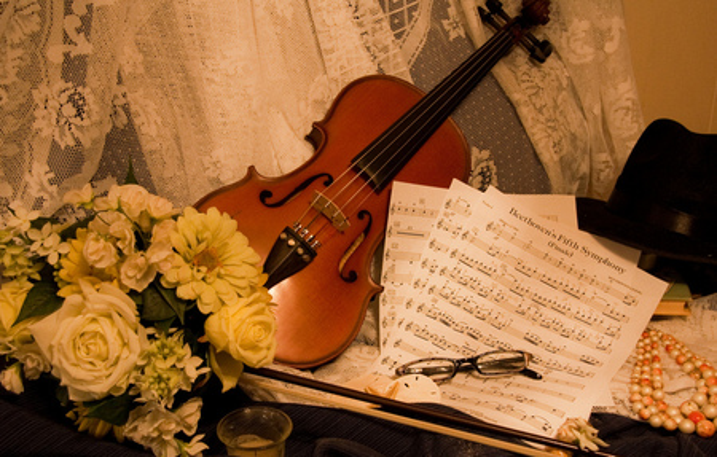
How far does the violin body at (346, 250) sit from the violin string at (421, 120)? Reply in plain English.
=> They're about 18.5 cm apart.
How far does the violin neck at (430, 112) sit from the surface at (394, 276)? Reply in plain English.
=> They're about 19.6 cm apart.
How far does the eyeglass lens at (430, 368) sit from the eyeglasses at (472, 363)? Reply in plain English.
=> They're about 4.6 cm apart.
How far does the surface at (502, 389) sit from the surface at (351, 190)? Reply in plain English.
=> They're about 26.7 cm apart.
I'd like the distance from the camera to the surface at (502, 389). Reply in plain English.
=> It's 95.9 cm away.
